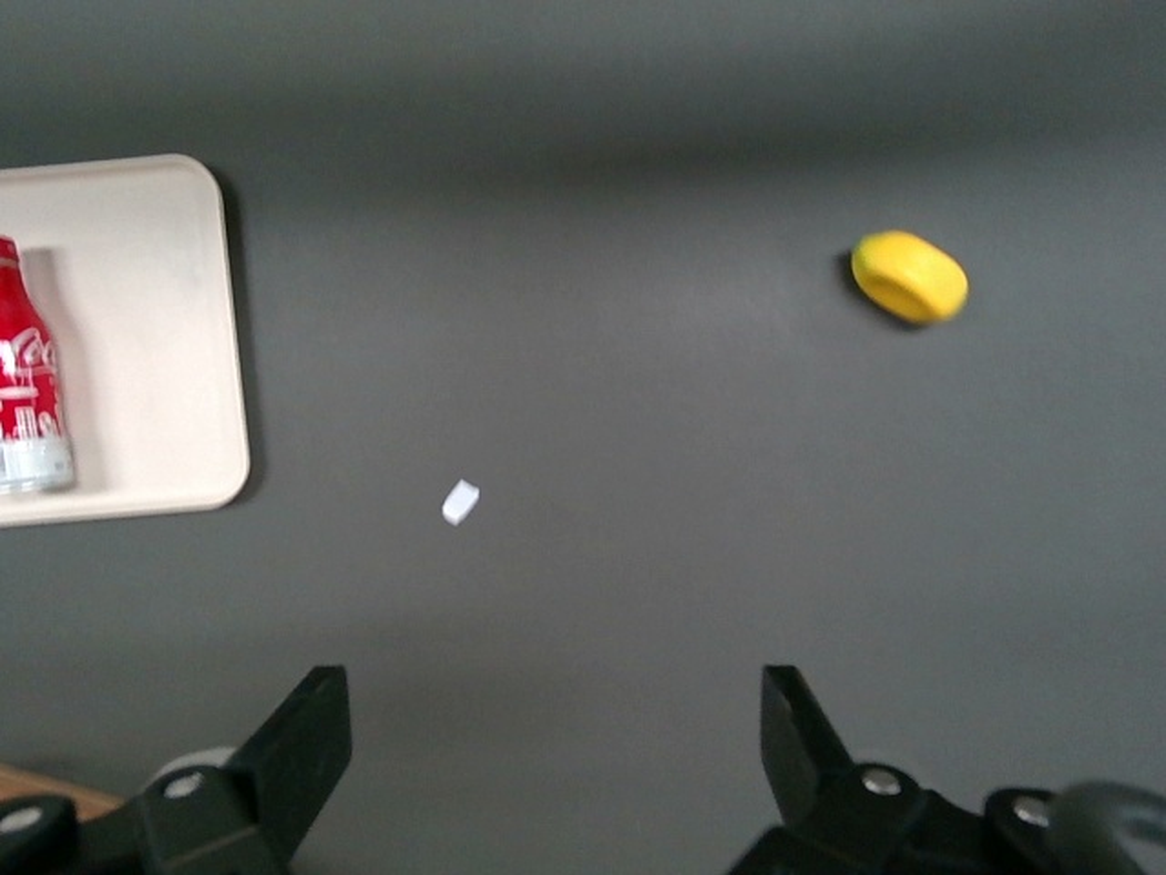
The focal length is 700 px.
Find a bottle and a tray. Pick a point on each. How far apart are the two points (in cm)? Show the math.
Bottle: pixel (33, 442), depth ≈ 51.6 cm
Tray: pixel (119, 237), depth ≈ 54.0 cm
Difference in the image plane ≈ 16.5 cm
Depth difference = 54.0 - 51.6 = 2.4 cm
Straight-line distance = √(difference in the image plane² + depth difference²) = √(16.5² + 2.4²) = 16.7 cm
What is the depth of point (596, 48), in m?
0.537
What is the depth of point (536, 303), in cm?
54.4
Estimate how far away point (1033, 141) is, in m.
0.541
